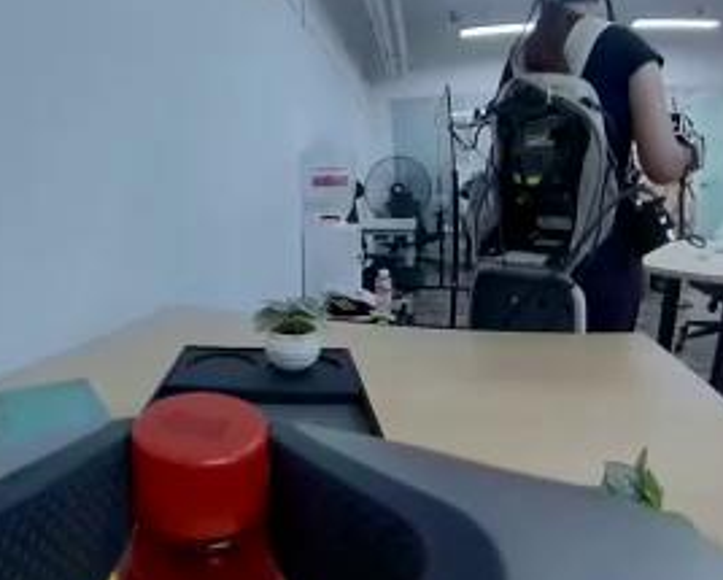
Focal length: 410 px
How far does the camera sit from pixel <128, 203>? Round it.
That's 80cm.
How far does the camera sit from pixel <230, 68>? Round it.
That's 132cm.
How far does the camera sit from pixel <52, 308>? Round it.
That's 60cm.
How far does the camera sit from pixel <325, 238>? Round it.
That's 233cm.
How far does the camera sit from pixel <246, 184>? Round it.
That's 150cm.
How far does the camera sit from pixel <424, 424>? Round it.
That's 51cm.
